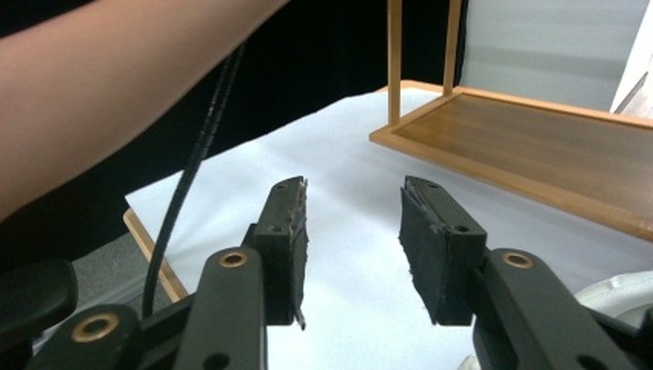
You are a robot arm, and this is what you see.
- Going by depth from the camera, is the point at <341, 349> the nearer one relative to the point at <404, 158>?
[1] Yes [2] No
- [1] Yes
- Of the two, the point at <452, 22> and the point at <553, 43>, which one is farther back?
[1] the point at <452, 22> [2] the point at <553, 43>
- [2] the point at <553, 43>
- How much further away from here is the point at <130, 171> than the point at <535, 202>?
[1] 1191mm [2] 848mm
- [2] 848mm
